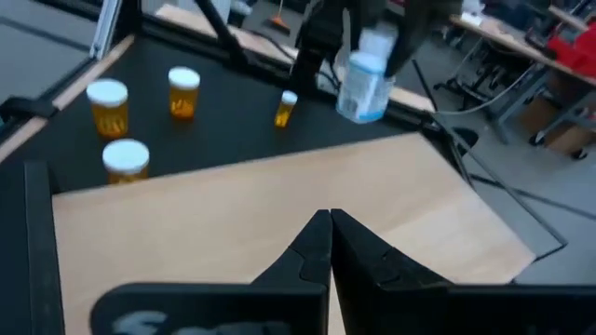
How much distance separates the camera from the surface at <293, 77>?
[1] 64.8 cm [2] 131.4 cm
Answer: 1
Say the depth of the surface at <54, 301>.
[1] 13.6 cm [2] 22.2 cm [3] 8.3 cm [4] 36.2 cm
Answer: 1
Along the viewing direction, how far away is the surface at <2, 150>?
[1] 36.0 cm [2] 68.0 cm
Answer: 1
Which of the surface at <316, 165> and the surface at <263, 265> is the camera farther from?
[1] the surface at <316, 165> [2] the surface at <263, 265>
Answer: 1
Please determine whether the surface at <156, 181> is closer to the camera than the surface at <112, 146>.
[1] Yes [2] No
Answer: 1
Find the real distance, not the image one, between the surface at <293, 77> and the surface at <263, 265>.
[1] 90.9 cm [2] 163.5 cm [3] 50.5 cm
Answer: 3
